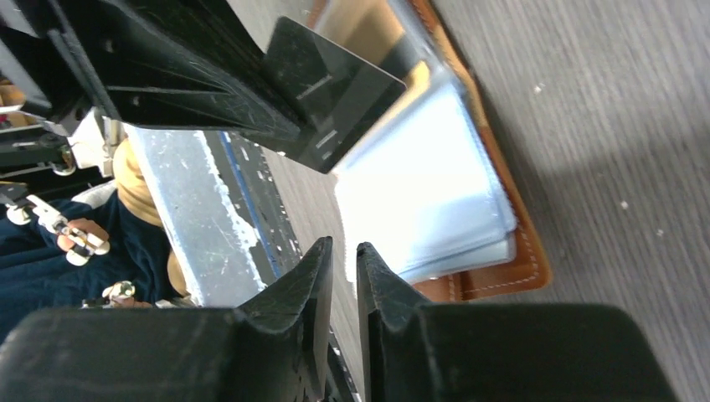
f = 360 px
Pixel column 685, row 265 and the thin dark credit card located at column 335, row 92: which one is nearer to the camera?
pixel column 685, row 265
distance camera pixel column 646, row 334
11.7 centimetres
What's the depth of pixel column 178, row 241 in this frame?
67.5 centimetres
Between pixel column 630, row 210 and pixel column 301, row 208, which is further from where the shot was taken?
pixel column 301, row 208
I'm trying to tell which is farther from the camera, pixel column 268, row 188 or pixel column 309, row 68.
pixel column 268, row 188
